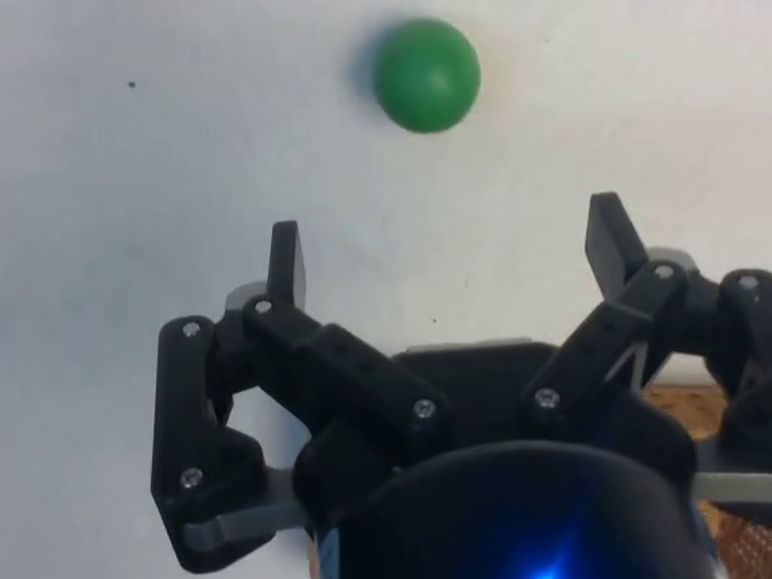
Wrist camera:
> Width across the green ball located at (426, 67), please. (in cm) Round it. Write numbers in words.
Four centimetres.
> What depth does the camera see the green ball located at (426, 67) at (cm)? Round it. Write numbers in words.
Thirty-one centimetres.
